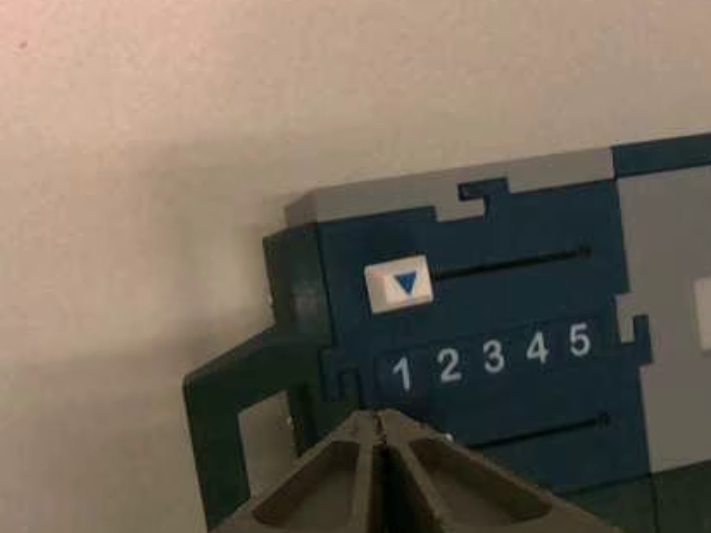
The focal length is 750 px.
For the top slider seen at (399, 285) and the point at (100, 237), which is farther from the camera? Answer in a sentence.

It's the point at (100, 237).

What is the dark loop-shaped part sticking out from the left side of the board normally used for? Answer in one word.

Carrying

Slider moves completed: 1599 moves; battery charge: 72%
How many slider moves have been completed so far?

1599 slider moves have been completed.

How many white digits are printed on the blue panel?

There are five white digits printed on the panel.

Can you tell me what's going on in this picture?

A dark blue and grey panel with interlocking puzzle-like edges sits on a plain pale surface. It has white printed numbers and straight dark slots, with a white block marked by a blue triangle at the end of one slot. The tip of a gripper reaches in from the bottom, covering part of the panel.

